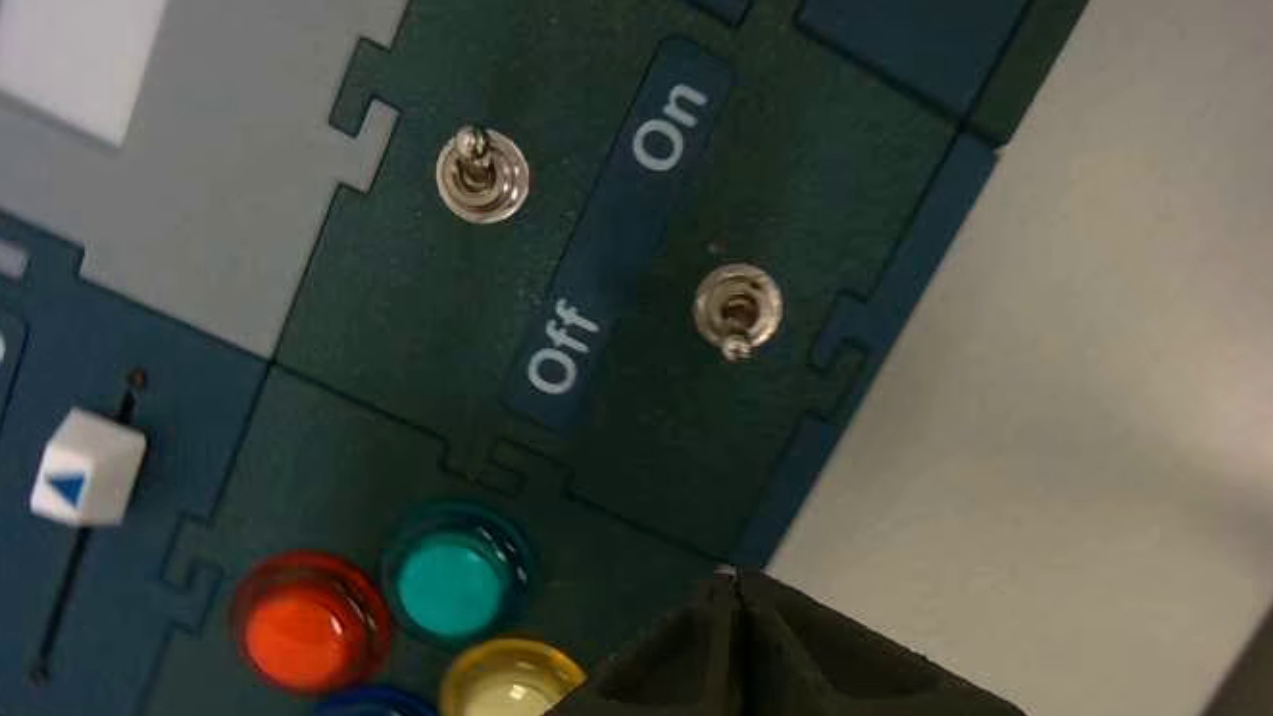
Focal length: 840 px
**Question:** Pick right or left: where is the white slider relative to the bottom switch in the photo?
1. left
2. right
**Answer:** 1. left

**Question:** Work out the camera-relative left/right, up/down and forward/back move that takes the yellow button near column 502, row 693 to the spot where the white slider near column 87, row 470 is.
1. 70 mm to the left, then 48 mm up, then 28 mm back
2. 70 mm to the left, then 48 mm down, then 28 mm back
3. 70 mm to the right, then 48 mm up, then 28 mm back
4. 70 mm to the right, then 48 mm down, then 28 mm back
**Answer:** 1. 70 mm to the left, then 48 mm up, then 28 mm back

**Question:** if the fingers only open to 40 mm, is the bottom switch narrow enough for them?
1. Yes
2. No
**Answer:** 1. Yes

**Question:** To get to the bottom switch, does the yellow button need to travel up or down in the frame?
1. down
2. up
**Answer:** 2. up

